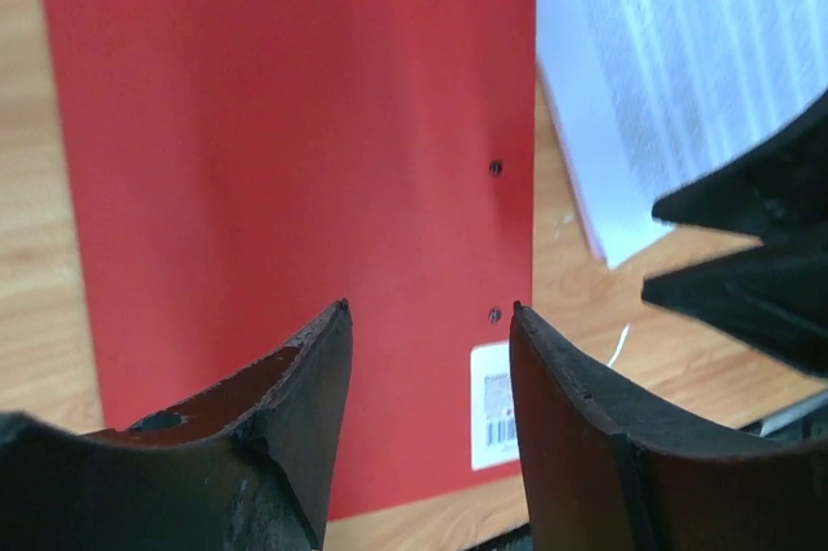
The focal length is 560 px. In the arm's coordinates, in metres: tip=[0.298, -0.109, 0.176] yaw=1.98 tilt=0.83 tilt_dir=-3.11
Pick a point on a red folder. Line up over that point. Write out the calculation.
Red folder: at (298, 81)
Where the gripper would land: (316, 240)
Gap right in the picture ≈ -0.008 m
Gap up in the picture ≈ 0.081 m
Picture right, in the arm's axes = (cos(yaw), sin(yaw)) = (cos(1.98), sin(1.98)) = (-0.398, 0.917)
Picture up, in the arm's axes = (-sin(yaw), cos(yaw)) = (-0.917, -0.398)
Move = gap right × picture right + gap up × picture up = -0.008 × (-0.398, 0.917) + 0.081 × (-0.917, -0.398) = (-0.071, -0.040) m
Target = tip + move = (0.298, -0.109) + (-0.071, -0.040) = (0.227, -0.149) m
Length of the move = √((-0.071)² + (-0.040)²) = 0.081 m
Lined up already (within 0.02 m)? 0.081 ≥ 0.02, so no
